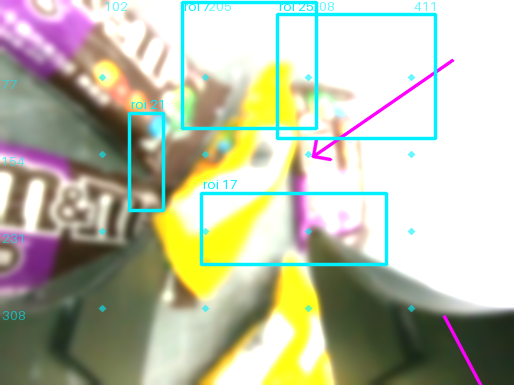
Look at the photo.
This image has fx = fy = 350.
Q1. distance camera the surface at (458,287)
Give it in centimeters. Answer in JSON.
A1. {"value_cm": 53.5}

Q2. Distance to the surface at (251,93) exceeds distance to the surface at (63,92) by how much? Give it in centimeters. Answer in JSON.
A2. {"value_cm": 6.6}

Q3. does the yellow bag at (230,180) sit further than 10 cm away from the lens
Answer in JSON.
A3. {"value": true}

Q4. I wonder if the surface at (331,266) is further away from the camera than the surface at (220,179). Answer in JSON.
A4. {"value": false}

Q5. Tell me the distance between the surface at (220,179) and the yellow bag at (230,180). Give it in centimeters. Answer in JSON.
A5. {"value_cm": 0.4}

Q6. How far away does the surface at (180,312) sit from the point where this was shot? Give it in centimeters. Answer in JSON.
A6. {"value_cm": 18.3}

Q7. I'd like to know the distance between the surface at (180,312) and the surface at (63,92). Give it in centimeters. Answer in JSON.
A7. {"value_cm": 12.1}

